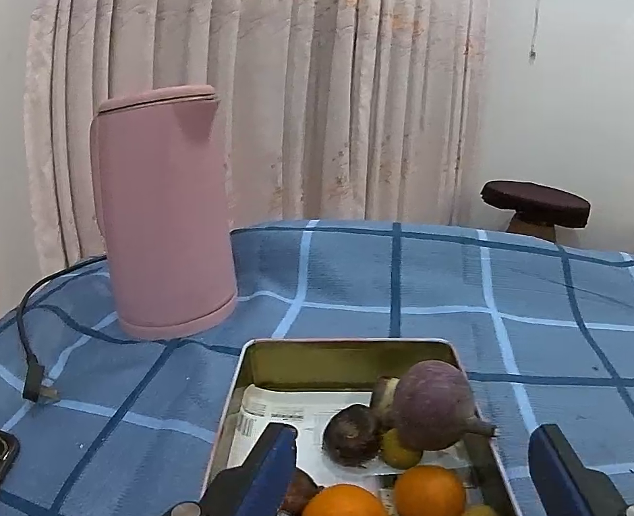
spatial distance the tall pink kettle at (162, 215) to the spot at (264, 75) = 98.5 centimetres.
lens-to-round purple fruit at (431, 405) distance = 19.3 centimetres.
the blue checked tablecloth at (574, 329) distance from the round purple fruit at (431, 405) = 27.5 centimetres.
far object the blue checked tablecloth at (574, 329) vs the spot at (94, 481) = The blue checked tablecloth at (574, 329).
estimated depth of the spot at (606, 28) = 178.3 centimetres.
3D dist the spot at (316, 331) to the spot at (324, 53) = 126.2 centimetres.
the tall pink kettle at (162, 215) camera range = 34.9 centimetres.
